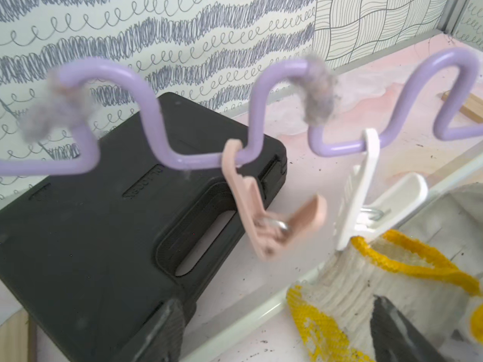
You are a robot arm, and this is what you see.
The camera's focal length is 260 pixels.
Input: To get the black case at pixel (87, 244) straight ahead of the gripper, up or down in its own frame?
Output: Down
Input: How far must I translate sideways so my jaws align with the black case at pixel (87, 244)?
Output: Left 15.1 cm
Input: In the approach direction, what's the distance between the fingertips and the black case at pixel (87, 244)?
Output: 9.7 cm
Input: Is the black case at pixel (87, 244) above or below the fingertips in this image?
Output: Above
